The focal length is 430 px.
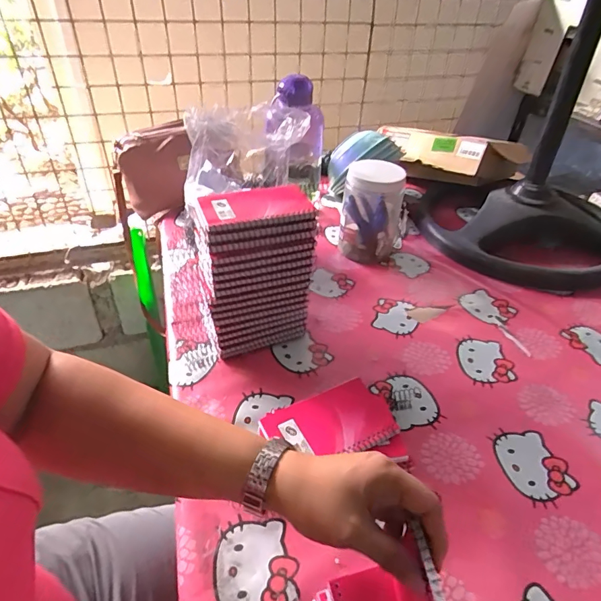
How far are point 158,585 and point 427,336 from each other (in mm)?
445

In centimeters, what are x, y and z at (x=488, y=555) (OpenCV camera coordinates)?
(17.5, 23.7, 39.8)

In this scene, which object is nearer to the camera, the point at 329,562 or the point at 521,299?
the point at 329,562

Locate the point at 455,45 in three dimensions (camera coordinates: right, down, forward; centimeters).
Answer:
(37.2, -61.4, 102.8)

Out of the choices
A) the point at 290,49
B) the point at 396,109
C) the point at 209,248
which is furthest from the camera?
the point at 396,109

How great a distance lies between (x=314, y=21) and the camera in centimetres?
89.3

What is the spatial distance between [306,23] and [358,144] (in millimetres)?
276

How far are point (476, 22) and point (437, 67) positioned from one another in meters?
0.125

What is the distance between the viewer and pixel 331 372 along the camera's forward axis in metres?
0.571

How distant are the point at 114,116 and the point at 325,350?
2.247ft

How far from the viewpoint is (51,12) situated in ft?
2.490

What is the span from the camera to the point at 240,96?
3.097 ft

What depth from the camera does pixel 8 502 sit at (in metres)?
0.221

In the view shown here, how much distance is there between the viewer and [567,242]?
2.550ft

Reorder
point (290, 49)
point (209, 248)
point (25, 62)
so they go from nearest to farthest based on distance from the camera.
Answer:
point (209, 248) < point (25, 62) < point (290, 49)

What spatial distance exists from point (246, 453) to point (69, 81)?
33.58 inches

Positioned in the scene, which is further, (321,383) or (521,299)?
(521,299)

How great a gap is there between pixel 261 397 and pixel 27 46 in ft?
2.559

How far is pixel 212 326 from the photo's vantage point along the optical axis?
0.538 m

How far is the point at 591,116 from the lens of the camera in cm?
93.3

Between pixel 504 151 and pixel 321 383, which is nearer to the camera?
pixel 321 383

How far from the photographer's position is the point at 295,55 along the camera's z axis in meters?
0.928

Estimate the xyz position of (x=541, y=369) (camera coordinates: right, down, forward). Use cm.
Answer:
(32.5, 9.3, 57.6)
